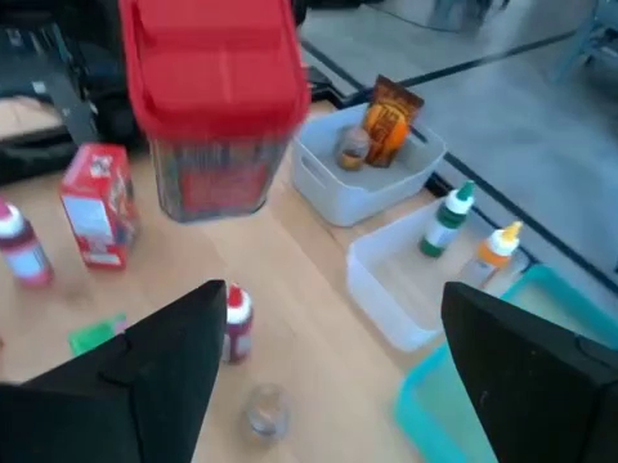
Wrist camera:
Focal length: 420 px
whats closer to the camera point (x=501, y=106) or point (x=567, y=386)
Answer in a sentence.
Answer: Point (x=567, y=386) is in front.
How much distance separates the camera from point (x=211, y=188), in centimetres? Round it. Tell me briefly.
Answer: 15 cm.
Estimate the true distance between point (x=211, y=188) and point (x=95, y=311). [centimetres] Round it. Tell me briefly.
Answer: About 35 cm, straight-line.
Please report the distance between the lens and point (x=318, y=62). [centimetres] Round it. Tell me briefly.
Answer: About 262 cm.
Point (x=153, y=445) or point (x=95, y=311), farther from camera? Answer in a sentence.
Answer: Point (x=95, y=311) is more distant.
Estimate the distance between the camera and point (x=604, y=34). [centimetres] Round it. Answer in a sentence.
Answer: Its depth is about 274 cm.
